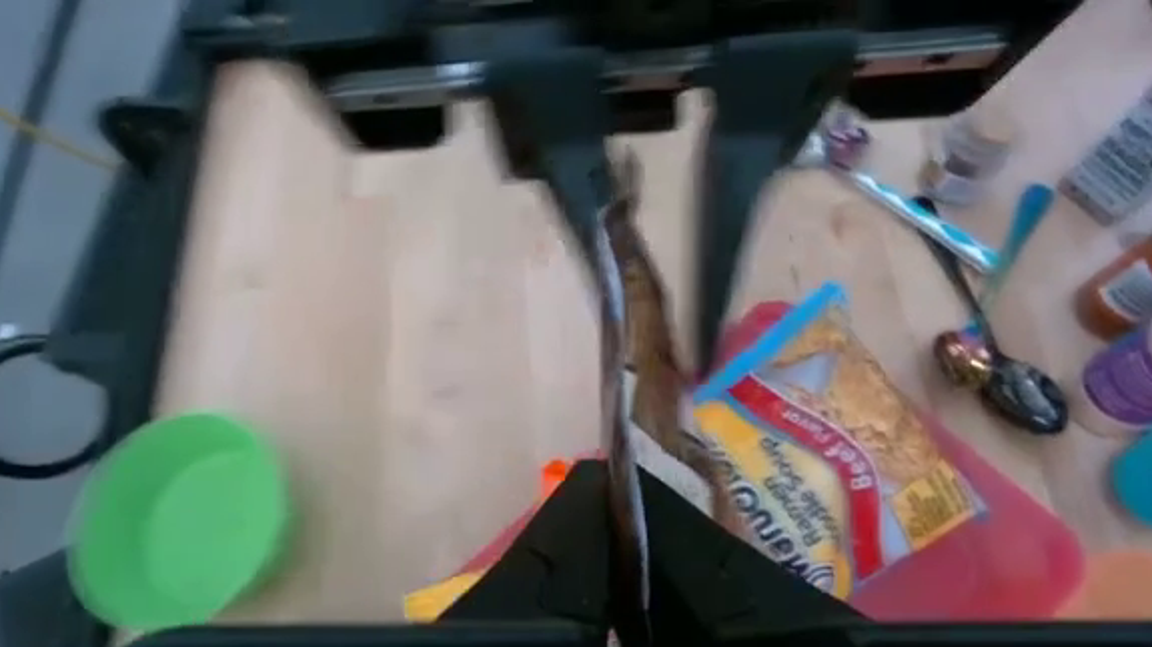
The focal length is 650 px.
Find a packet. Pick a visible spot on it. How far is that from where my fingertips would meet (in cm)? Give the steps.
Where the fingertips would meet: at (598, 480), depth ≈ 11.0 cm
Packet: at (850, 493), depth ≈ 29.8 cm
Forward = object depth - fingertip depth = 29.8 - 11.0 = 18.8 cm
Right of the fingertips ≈ 13.4 cm
Down from the fingertips ≈ 3.9 cm
Distance = √(forward² + right² + down²) = √(18.8² + 13.4² + 3.9²) = 23.4 cm
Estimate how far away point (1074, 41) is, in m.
0.464
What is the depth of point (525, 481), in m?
0.384
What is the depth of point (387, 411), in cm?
41.0
